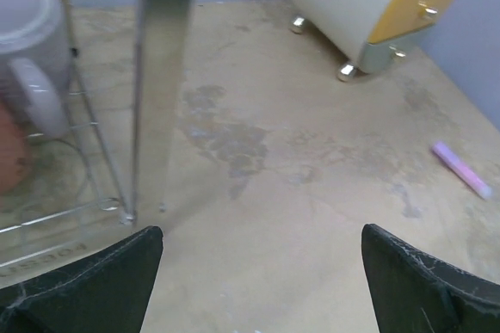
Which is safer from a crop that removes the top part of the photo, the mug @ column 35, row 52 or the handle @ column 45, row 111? the handle
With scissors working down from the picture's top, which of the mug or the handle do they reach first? the mug
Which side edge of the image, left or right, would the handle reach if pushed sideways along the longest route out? right
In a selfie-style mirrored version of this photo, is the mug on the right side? yes
